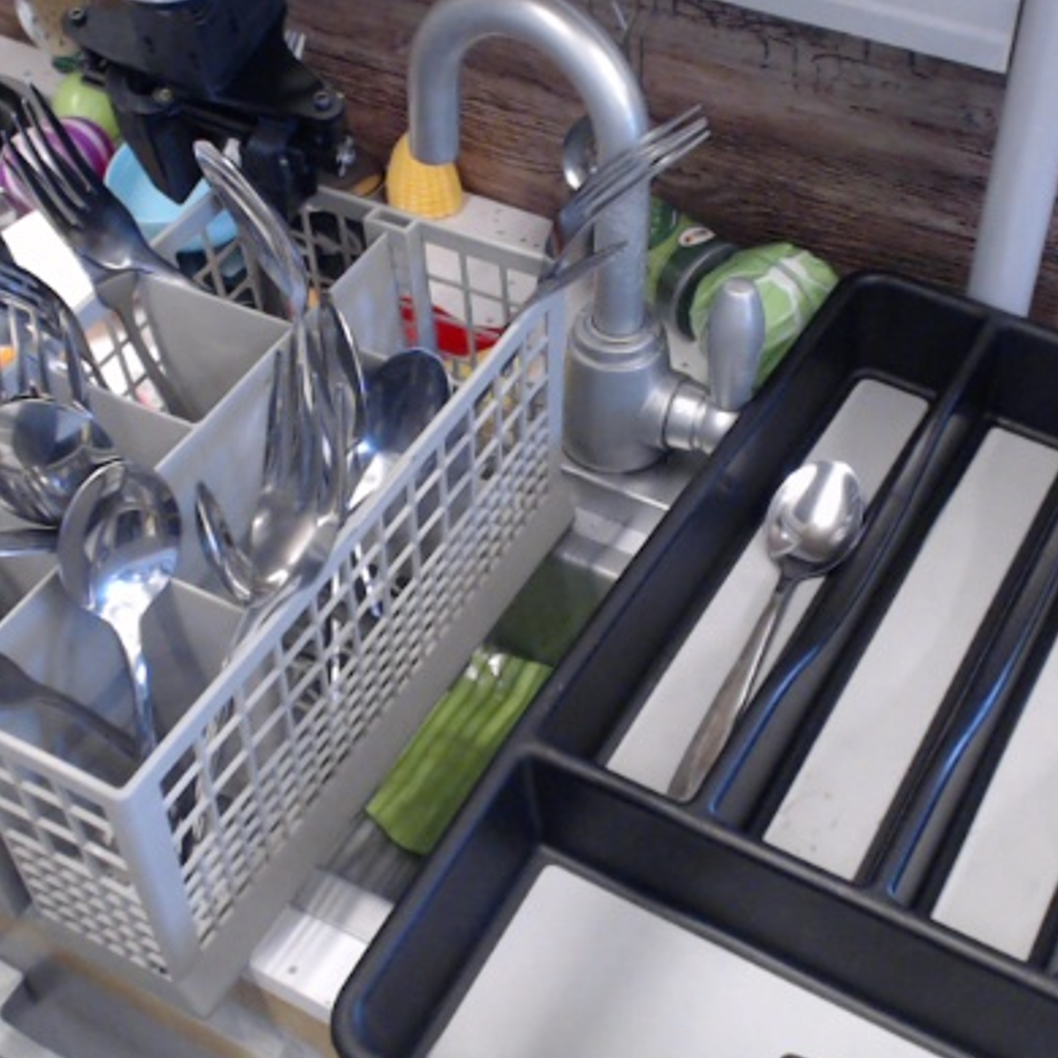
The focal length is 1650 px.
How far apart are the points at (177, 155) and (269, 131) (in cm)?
6.1
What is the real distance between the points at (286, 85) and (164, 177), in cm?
7.5
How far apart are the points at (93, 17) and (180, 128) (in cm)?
4.9
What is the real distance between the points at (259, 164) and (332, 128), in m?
0.029
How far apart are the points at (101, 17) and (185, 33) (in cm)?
5.5
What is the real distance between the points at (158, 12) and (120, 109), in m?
0.056
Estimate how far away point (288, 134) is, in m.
0.543
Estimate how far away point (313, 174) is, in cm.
58.2
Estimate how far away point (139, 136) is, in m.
0.564
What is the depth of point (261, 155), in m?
0.543
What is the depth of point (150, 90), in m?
0.557
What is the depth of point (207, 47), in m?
0.515
